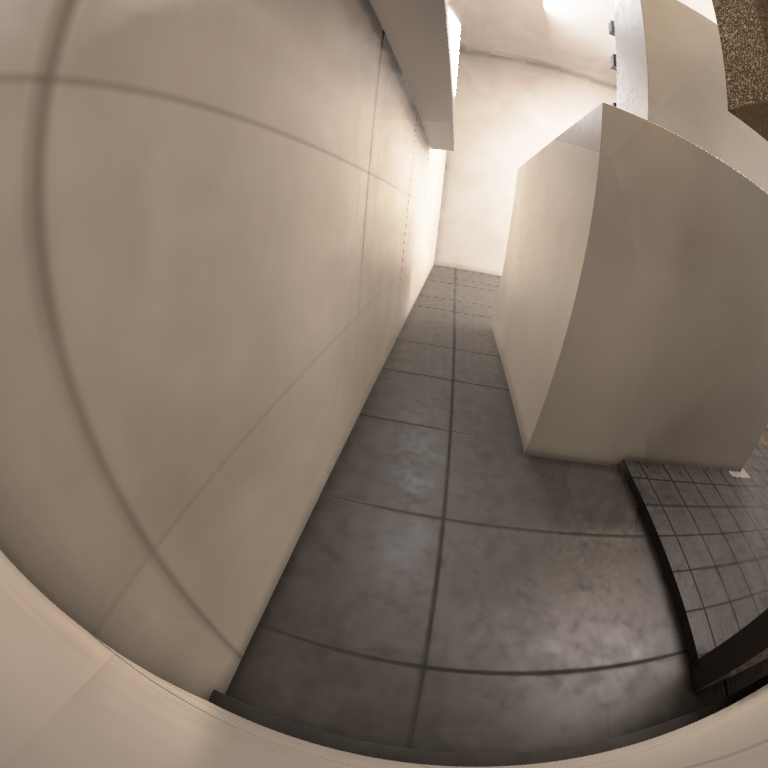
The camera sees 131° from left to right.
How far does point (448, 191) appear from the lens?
3.214 m

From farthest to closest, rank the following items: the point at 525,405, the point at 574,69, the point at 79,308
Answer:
the point at 574,69
the point at 525,405
the point at 79,308

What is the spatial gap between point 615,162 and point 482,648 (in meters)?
0.895

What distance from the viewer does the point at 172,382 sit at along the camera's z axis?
0.207 m

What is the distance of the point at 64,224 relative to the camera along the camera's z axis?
0.313 ft

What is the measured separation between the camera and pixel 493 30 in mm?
1797

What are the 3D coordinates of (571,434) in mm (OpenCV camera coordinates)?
(471, 127, 750)

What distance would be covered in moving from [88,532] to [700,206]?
3.394 ft

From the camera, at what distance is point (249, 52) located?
162mm

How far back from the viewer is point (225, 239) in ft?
0.760

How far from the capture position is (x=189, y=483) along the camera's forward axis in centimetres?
23.7

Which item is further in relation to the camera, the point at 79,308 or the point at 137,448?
the point at 137,448

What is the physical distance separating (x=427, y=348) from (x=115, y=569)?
1298 mm

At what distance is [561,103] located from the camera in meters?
2.410

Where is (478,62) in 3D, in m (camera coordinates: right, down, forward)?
(1.037, -3.527, 2.383)

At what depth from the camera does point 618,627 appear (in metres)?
0.374

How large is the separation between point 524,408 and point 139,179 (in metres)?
0.941

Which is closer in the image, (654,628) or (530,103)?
(654,628)

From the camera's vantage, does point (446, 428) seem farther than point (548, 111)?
No

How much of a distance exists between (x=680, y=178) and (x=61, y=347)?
94.3cm

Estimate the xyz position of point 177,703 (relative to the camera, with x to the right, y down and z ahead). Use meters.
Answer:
(-0.090, 0.139, 0.078)

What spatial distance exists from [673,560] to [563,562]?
0.273 m

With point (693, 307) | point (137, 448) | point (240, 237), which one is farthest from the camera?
point (693, 307)
